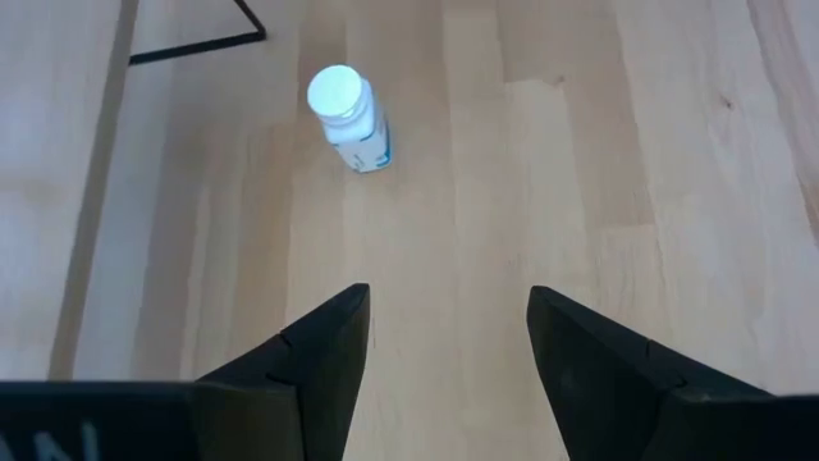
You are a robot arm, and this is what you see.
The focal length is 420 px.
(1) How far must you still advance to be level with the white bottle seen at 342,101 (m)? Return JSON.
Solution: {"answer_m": 0.190}
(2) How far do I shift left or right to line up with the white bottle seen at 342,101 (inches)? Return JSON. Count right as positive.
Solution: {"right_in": -2.3}
